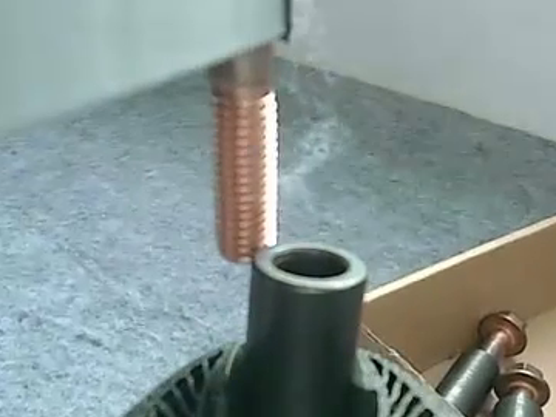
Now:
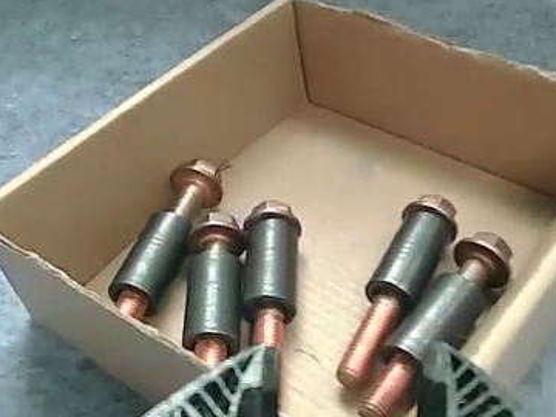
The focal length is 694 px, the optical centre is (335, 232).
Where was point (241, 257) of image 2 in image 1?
[543, 408]
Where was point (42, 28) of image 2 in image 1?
[367, 165]
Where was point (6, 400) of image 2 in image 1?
out of view
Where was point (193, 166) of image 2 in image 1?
[507, 316]
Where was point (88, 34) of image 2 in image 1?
[405, 179]
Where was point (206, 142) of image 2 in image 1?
[516, 299]
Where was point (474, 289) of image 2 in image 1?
out of view
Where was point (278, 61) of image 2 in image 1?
out of view
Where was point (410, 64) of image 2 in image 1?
out of view
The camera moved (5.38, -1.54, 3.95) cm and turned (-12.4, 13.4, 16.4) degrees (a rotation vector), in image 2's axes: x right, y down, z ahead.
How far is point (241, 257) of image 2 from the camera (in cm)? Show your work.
Same point in image 1: (543, 408)
Lens distortion: small
Corrected for the turn = (543, 408) rotated by (12.4, -13.4, -16.4) degrees = (391, 213)
Shift in x = 391 - 241 = 150 px
Pixels from centre = 391 - 335 = 56 px
Depth = (focal length * move right - pixels from centre * move ahead) / shift = (694 * 5.38 - 56 * 3.95) / 150 = (3733.72 - 221.2) / 150 = 3512.52 / 150 = 23.4 cm
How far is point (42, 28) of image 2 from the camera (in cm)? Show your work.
Same point in image 1: (367, 165)
Lens distortion: small
Corrected for the turn = (367, 165) rotated by (12.4, -13.4, -16.4) degrees = (158, 23)
Shift in x = 158 - 42 = 116 px
Pixels from centre = 158 - 335 = -177 px
Depth = (focal length * move right - pixels from centre * move ahead) / shift = (694 * 5.38 - (-177) * 3.95) / 116 = (3733.72 - (-699.15)) / 116 = 4432.87 / 116 = 38.2 cm
